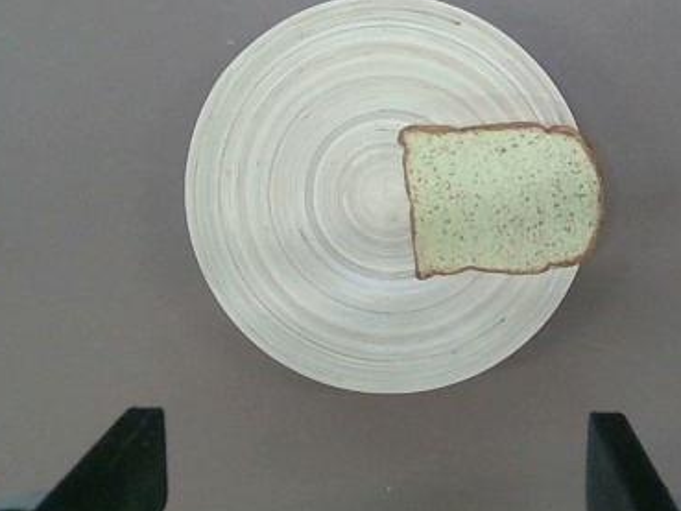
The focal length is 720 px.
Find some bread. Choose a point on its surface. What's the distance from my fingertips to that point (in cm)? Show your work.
Where the fingertips would meet: pixel (379, 426), depth ~ 16.4 cm
Bread: pixel (506, 194), depth ~ 51.1 cm
Forward = object depth - fingertip depth = 51.1 - 16.4 = 34.7 cm
Right of the fingertips ~ 6.9 cm
Down from the fingertips ~ -3.4 cm
Straight-line distance = sqrt(forward**2 + right**2 + down**2) = sqrt(34.7**2 + 6.9**2 + (-3.4)**2) = 35.5 cm
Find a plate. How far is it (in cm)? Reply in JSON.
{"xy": [298, 211], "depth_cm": 55.3}
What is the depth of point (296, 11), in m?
0.547
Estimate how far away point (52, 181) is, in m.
0.569
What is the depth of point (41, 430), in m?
0.598
